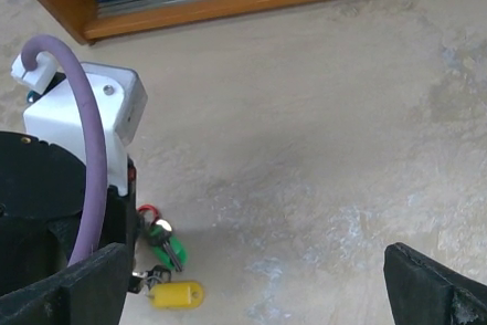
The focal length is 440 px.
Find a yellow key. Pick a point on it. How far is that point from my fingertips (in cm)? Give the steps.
Where the fingertips would meet: pixel (255, 253), depth ≈ 15.0 cm
Yellow key: pixel (187, 294), depth ≈ 37.2 cm
Forward = object depth - fingertip depth = 37.2 - 15.0 = 22.2 cm
Right of the fingertips ≈ -6.0 cm
Down from the fingertips ≈ 5.9 cm
Straight-line distance = √(forward² + right² + down²) = √(22.2² + (-6.0)² + 5.9²) = 23.7 cm
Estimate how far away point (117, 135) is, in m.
0.25
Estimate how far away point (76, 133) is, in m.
0.24
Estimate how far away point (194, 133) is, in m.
0.42
